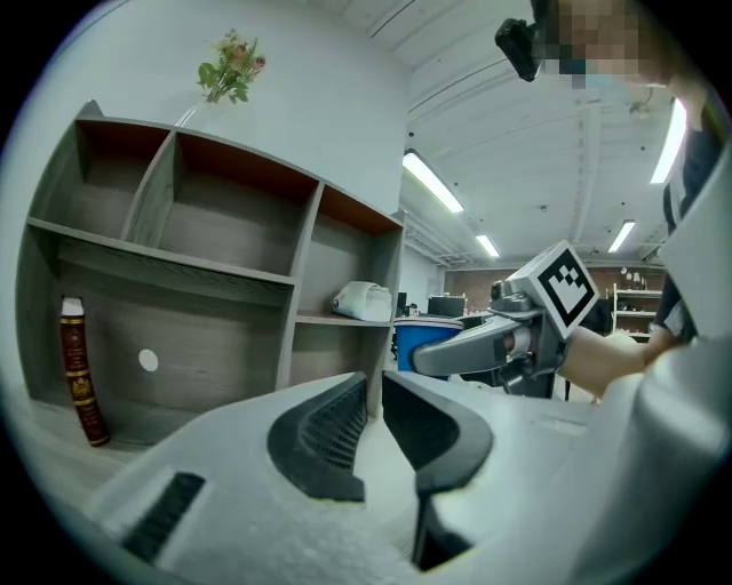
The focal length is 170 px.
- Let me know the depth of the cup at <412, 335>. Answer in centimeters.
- 15.4 centimeters
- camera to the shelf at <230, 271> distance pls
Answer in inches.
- 8.9 inches
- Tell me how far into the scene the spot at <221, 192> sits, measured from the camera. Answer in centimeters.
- 28.8 centimeters
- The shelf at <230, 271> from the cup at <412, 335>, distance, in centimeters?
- 27.4 centimeters
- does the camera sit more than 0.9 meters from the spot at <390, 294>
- no
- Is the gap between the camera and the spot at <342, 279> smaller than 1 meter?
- yes
